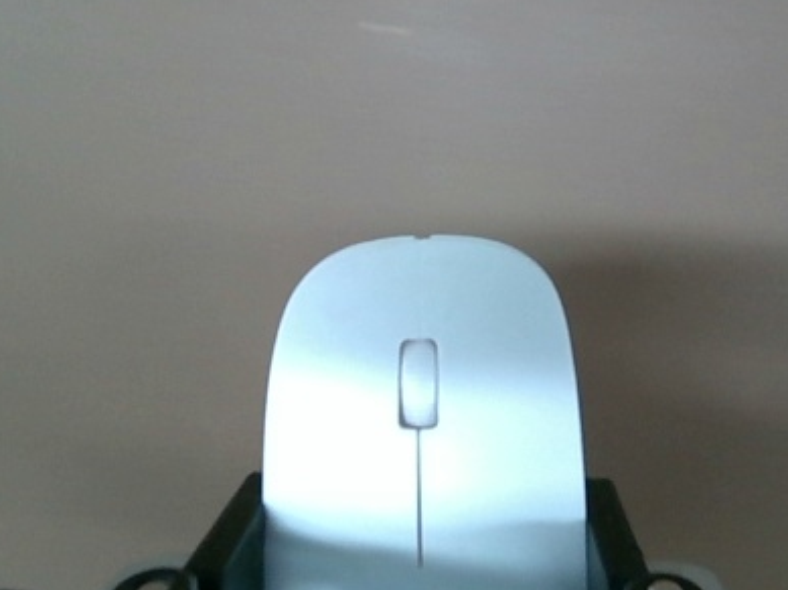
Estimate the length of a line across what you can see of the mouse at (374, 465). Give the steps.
Real size ≈ 5.7 cm
Edge pixels: (262, 467), (582, 464)
Size in pixels = sqrt((582 - 262)^2 + (467 - 464)^2) = 320 px
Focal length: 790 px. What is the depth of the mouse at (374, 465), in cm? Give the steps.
Distance from the camera = focal length * real size / size in pixels = 790 * 5.7 / 320 = 14.1 cm
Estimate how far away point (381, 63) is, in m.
0.269
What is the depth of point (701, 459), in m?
0.272
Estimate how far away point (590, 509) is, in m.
0.139
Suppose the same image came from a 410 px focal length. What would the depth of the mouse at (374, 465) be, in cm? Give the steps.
Distance from the camera = focal length * real size / size in pixels = 410 * 5.7 / 320 = 7.3 cm
